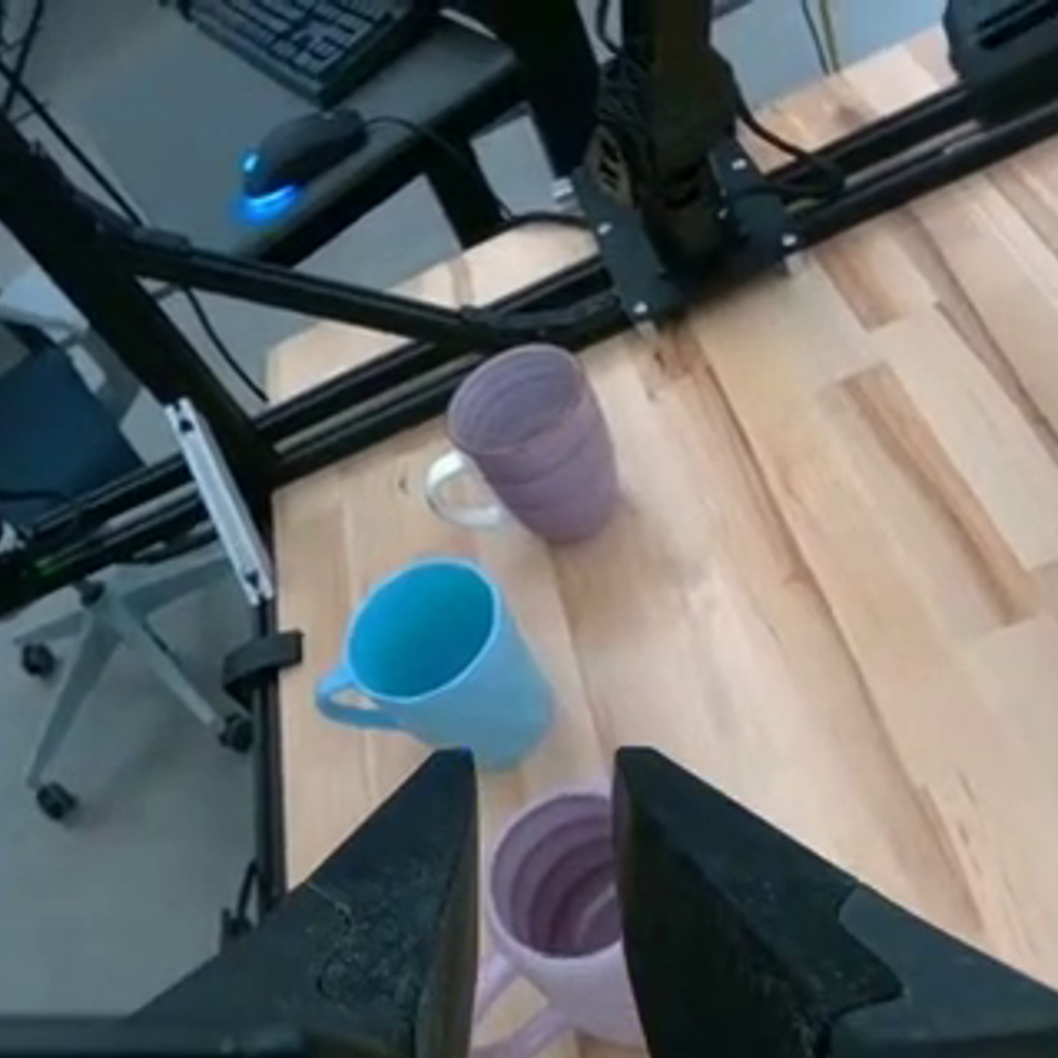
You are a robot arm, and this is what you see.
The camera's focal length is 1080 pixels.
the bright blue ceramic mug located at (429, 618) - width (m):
0.111
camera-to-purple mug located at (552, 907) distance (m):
0.488
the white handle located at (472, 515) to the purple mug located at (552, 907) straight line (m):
0.274
